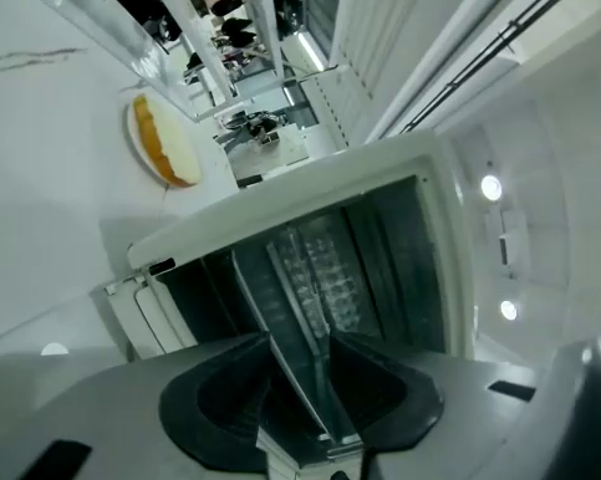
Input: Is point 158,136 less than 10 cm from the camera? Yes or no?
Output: No
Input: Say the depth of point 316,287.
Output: Approximately 37.2 cm
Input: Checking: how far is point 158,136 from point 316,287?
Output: Approximately 35.9 cm
